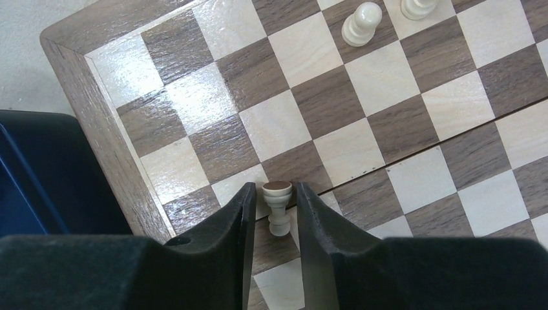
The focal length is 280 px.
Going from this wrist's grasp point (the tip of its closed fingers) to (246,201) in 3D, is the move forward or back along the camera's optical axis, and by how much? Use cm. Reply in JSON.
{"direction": "back", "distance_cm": 3.7}

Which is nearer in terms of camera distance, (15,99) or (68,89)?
(68,89)

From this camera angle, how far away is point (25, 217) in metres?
0.186

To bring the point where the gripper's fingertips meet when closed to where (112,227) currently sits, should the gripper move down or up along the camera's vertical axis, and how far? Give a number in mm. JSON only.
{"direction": "down", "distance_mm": 23}

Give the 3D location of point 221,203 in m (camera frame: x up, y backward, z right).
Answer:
(-0.024, -0.156, -0.032)

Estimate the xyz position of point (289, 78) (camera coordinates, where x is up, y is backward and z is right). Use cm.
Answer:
(4.3, -14.7, 0.6)

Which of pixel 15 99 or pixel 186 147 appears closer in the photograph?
pixel 186 147

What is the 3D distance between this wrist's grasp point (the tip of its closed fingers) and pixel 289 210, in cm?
1.6

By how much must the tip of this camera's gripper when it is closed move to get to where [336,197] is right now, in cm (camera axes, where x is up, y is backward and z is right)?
(-0.6, -0.3, 3.3)

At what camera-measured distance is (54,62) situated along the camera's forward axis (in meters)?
0.152

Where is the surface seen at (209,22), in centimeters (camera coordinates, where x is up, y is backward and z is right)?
(7.2, -14.6, -3.7)

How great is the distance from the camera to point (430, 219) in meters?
0.153

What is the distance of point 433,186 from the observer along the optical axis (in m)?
0.151

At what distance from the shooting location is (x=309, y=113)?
5.86 inches

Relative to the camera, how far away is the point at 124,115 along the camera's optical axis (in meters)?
0.153

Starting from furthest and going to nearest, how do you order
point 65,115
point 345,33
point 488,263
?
1. point 65,115
2. point 345,33
3. point 488,263

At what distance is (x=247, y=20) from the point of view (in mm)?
145

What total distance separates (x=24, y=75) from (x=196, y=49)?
123mm

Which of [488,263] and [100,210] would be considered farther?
[100,210]

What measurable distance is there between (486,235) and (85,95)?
23.4cm

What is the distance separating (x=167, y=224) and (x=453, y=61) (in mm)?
177

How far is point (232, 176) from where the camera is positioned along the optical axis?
154 mm

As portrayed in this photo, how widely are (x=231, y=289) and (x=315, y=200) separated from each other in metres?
0.051

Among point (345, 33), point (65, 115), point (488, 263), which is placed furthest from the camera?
point (65, 115)

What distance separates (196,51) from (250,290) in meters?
0.136

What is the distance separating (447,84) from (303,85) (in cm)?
7.5

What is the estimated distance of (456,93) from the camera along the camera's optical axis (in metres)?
0.145
